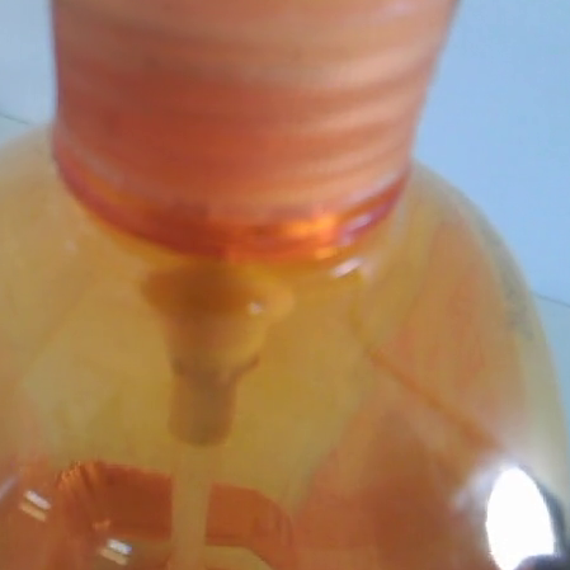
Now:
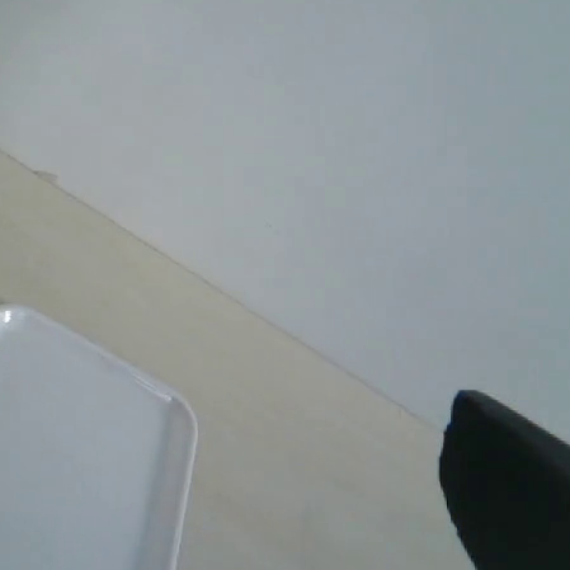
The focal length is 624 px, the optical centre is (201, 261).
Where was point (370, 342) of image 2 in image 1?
out of view
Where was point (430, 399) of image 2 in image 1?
out of view
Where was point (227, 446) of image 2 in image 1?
out of view
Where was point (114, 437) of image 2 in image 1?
out of view
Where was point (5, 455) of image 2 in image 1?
out of view
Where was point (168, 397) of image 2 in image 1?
out of view
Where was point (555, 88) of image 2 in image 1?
out of view
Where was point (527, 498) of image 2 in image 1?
on the gripper
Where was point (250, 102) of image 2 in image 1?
out of view
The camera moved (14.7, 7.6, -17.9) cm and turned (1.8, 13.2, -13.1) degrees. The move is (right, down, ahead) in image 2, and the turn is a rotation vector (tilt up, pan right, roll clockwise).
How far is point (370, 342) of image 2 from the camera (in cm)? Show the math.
Same point in image 1: out of view, so can't triangulate
Depth ~ 68.3 cm
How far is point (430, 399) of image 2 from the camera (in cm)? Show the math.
Same point in image 1: out of view, so can't triangulate
Depth ~ 72.1 cm
